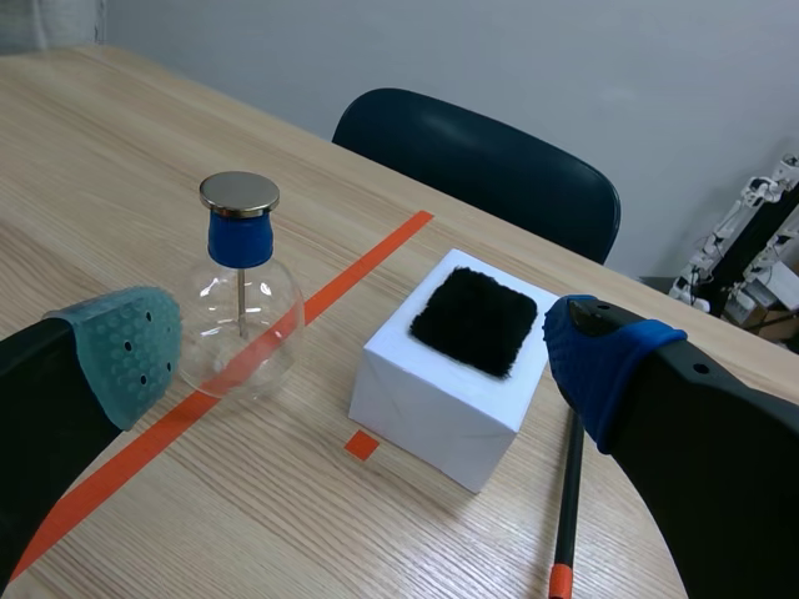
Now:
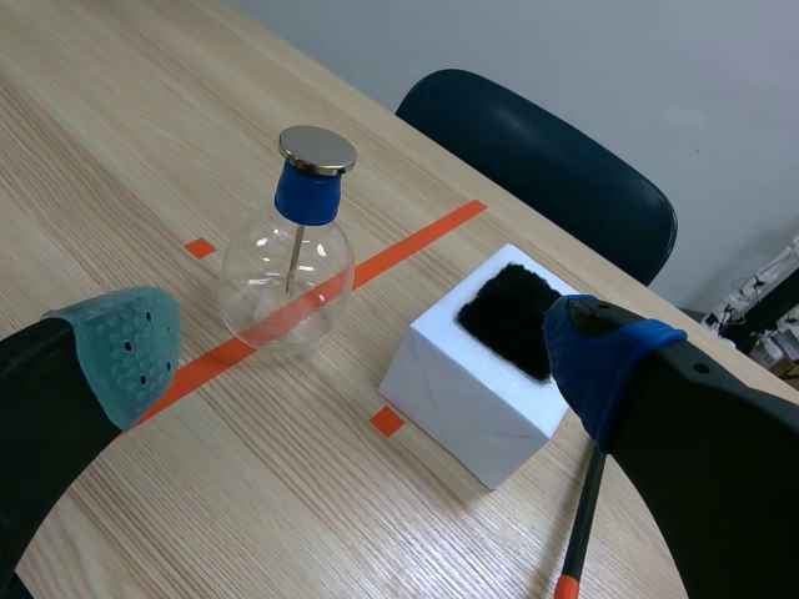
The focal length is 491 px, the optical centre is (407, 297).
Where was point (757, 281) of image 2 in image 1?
[716, 238]
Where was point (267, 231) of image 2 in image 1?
[209, 280]
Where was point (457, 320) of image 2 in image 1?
[410, 333]
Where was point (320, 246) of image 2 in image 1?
[263, 285]
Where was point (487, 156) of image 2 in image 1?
[427, 166]
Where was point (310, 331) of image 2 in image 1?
[272, 370]
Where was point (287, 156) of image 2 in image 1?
[210, 206]
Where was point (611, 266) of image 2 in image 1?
[564, 251]
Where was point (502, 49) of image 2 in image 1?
[430, 60]
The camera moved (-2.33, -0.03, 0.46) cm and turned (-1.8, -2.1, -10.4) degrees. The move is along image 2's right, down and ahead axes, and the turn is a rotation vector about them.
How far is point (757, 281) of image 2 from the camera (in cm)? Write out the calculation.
In image 1: (716, 238)
Lens distortion: small
Corrected for the turn = (716, 238) rotated by (1.8, 2.1, 10.4) degrees = (750, 281)
Disparity in x = 750 − 757 = -7 px, too small to triangulate
Estimated depth ≈ 151.9 cm
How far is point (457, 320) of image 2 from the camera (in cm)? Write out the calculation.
In image 1: (410, 333)
Lens distortion: small
Corrected for the turn = (410, 333) rotated by (1.8, 2.1, 10.4) degrees = (423, 319)
Disparity in x = 423 − 457 = -34 px
Pixels from centre = 423 − 407 = 16 px
Depth = (focal length × move right − pixels from centre × move ahead) ÷ disparity = (491 × (-2.33) − 16 × 0.46) ÷ (-34) = (-1144.03 − 7.36) ÷ (-34) = -1151.39 ÷ (-34) = 33.9 cm
